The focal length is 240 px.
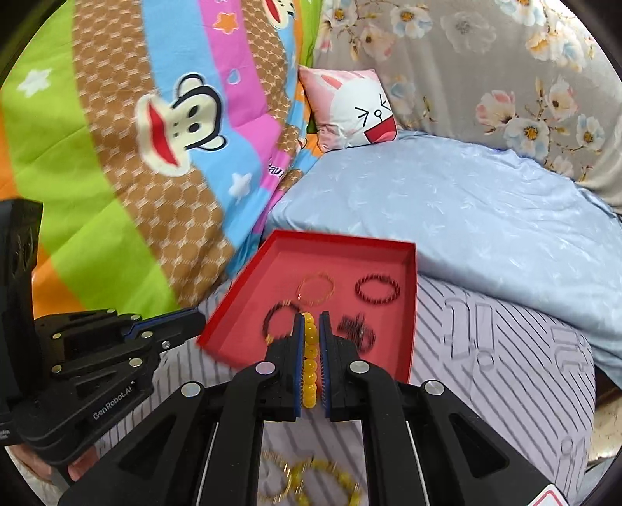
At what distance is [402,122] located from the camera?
2.922 feet

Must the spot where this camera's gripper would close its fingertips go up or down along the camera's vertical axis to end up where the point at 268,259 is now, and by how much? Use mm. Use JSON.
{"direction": "up", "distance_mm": 40}

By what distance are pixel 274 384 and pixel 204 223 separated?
35.0cm

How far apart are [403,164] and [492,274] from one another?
460 mm

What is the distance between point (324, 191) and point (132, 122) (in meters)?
0.425

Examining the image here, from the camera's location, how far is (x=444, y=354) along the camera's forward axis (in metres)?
0.254

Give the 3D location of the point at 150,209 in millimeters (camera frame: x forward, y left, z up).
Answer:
(304, 248, 80)

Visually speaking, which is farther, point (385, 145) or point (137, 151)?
point (385, 145)

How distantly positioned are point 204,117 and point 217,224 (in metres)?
0.224

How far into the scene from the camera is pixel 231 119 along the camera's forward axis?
432mm

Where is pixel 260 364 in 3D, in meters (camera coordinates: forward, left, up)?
(0.080, 0.019, -0.037)

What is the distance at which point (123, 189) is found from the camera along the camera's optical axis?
0.917 feet

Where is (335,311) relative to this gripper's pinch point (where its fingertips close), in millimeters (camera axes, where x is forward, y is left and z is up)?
(202, -32, -33)

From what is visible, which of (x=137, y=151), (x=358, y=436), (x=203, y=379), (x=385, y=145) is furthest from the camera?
(x=385, y=145)

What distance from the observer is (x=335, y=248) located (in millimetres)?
402

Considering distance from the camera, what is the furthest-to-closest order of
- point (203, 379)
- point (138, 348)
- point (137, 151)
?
point (137, 151) > point (203, 379) > point (138, 348)

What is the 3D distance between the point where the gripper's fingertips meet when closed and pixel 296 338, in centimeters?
3.0

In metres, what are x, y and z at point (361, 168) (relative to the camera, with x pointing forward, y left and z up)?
(0.625, -0.136, 0.258)

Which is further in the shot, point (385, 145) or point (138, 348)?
point (385, 145)

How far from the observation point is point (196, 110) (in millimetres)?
350

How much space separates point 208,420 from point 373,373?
2.34 inches

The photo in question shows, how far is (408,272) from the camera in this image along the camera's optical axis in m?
0.353

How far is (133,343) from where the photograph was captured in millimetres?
93

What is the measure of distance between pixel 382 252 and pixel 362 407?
33.1 centimetres

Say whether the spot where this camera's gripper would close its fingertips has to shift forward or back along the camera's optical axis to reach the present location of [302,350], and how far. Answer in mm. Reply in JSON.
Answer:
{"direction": "back", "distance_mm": 35}

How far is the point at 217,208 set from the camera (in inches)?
14.97

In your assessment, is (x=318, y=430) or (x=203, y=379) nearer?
(x=318, y=430)
